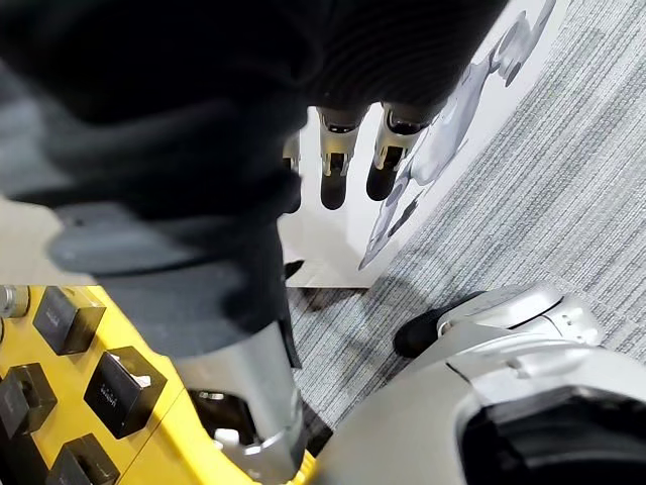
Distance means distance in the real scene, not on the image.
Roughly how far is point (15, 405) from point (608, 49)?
122.5 cm

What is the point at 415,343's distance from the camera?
1.712 feet

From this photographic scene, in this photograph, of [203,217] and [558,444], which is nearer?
[203,217]

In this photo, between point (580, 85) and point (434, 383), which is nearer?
point (434, 383)

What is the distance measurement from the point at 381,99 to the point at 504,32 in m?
0.257

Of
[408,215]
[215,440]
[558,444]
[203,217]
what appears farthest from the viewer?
[408,215]

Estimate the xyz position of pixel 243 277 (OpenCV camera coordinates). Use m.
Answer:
(-0.014, 0.005, 0.062)

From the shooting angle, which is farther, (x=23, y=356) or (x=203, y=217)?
(x=23, y=356)

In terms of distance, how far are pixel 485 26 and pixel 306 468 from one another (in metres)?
0.493

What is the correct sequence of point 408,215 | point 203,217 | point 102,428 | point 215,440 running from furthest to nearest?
point 102,428 → point 408,215 → point 215,440 → point 203,217

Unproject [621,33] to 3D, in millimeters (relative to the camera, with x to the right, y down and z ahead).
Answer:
(471, -336, 437)

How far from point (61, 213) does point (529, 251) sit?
605 mm

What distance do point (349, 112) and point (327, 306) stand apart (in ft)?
1.709

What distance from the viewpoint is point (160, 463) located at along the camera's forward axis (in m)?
0.477

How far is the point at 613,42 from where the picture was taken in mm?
447

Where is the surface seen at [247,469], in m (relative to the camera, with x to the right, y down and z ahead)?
(-0.019, 0.062, 0.087)

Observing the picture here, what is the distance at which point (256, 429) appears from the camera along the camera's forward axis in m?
0.081

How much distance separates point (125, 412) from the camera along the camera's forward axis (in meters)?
0.455

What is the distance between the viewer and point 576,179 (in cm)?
48.5

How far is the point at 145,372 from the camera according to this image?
18.89 inches

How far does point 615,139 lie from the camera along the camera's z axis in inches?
18.26

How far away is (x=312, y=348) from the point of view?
2.008 ft

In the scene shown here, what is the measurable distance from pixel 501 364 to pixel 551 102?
0.574 meters
